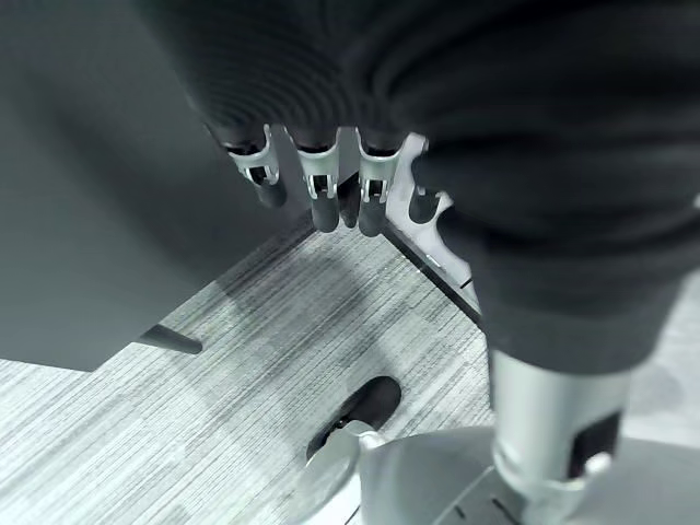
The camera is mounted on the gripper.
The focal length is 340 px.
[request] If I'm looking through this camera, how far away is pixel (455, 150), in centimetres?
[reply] 6.1 centimetres
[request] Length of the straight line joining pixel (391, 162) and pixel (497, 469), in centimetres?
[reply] 13.3 centimetres
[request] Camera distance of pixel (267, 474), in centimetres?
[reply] 53.6 centimetres
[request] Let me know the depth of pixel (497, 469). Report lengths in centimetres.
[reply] 12.0 centimetres
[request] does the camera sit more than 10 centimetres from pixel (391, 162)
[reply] Yes
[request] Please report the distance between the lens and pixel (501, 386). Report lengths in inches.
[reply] 3.6 inches
